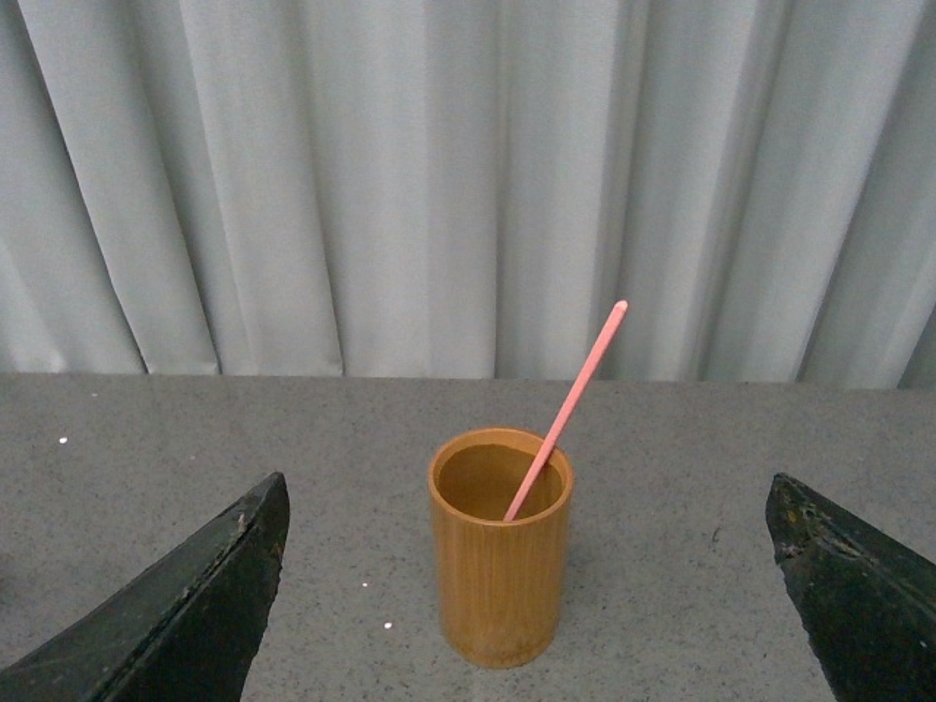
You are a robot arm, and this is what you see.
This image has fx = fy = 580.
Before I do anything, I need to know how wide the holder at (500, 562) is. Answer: Best guess: 74 millimeters.
